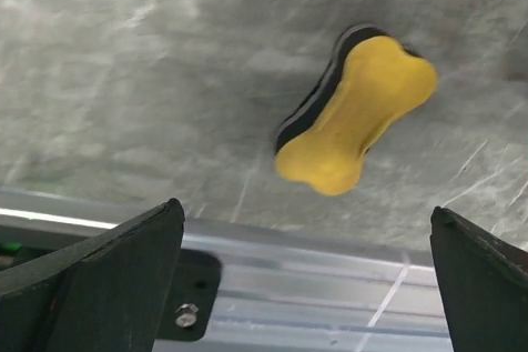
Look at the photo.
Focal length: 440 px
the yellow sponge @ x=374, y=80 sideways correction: 0.025 m right
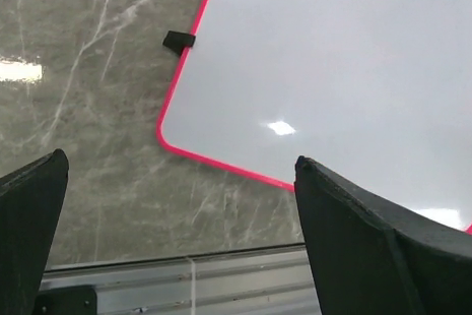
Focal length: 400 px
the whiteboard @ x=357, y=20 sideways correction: 0.163 m right
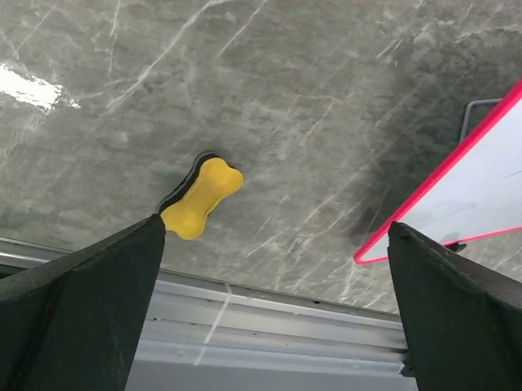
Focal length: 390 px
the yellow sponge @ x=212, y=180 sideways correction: 0.057 m left
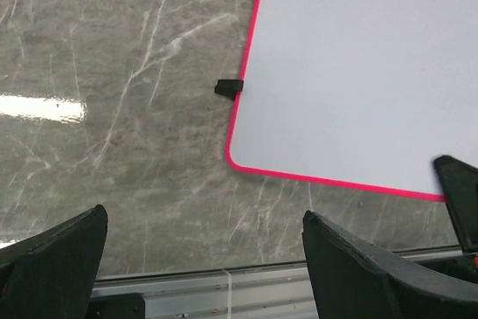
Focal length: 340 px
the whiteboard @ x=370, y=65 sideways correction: 0.149 m right
